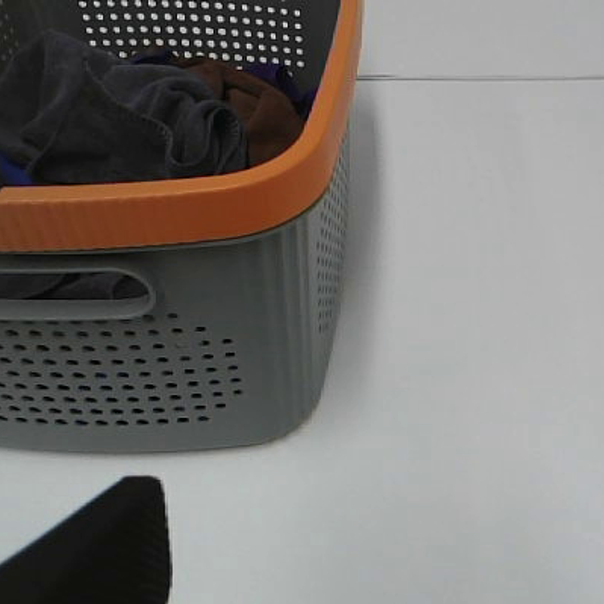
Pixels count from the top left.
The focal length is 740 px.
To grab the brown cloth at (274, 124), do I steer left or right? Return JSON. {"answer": "left"}
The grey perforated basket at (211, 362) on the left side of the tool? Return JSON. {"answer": true}
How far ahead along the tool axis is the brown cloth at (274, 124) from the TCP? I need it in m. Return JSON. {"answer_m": 0.405}
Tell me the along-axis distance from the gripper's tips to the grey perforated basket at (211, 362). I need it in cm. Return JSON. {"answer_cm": 23.0}
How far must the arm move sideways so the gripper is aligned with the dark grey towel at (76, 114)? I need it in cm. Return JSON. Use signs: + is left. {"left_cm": 19.0}
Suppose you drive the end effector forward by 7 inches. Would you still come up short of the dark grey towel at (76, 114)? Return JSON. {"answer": true}
